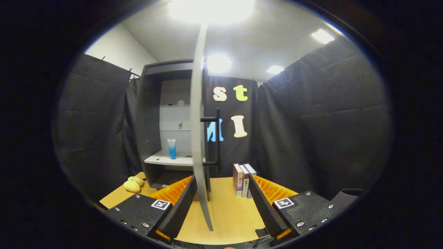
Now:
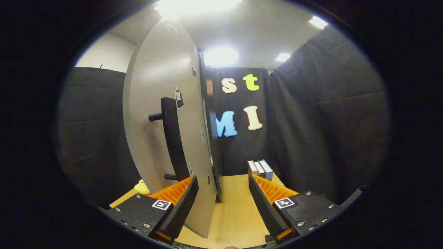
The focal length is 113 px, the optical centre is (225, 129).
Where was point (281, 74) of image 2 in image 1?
[269, 88]
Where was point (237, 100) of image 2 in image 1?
[226, 108]
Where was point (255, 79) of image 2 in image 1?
[245, 90]
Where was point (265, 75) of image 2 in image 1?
[254, 87]
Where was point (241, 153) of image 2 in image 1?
[226, 158]
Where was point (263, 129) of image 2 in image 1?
[247, 137]
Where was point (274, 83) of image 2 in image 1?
[262, 95]
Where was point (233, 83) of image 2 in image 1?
[224, 92]
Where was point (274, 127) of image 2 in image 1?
[258, 135]
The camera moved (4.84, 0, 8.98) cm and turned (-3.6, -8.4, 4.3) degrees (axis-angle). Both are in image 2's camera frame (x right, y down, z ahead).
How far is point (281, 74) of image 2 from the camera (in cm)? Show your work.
In image 1: (269, 88)
Lens distortion: too large to triangulate
Depth ~ 101.1 cm
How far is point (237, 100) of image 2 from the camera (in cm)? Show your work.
In image 1: (226, 108)
Lens distortion: too large to triangulate
Depth ~ 118.8 cm
